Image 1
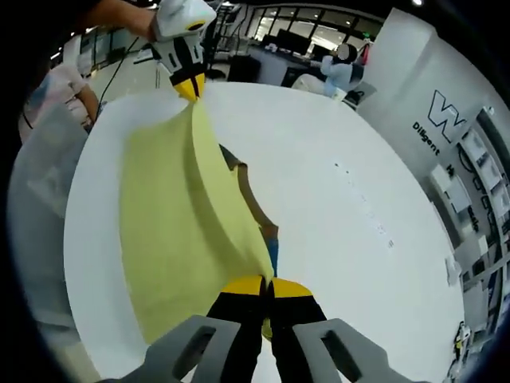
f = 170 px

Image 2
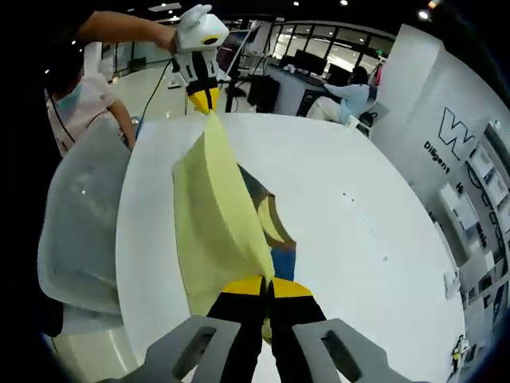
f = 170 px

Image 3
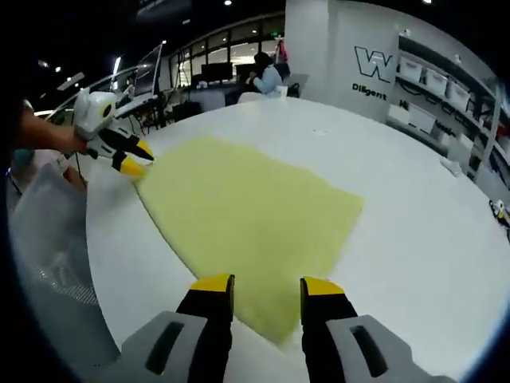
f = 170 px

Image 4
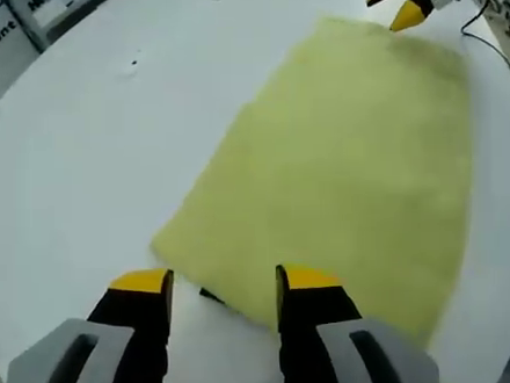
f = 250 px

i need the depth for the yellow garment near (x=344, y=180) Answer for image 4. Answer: 183mm
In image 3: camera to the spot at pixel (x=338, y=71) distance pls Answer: 1773mm
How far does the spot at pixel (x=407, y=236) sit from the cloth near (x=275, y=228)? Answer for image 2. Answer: 492mm
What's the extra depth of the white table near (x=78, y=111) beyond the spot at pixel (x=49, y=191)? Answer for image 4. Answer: 58mm
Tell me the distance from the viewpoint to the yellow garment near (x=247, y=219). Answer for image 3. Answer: 201mm
